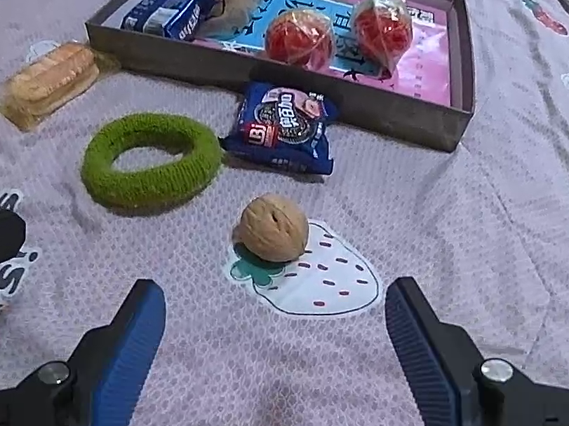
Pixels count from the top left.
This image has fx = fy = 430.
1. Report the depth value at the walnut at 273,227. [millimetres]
200 millimetres
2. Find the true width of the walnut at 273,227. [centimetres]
3.5 centimetres
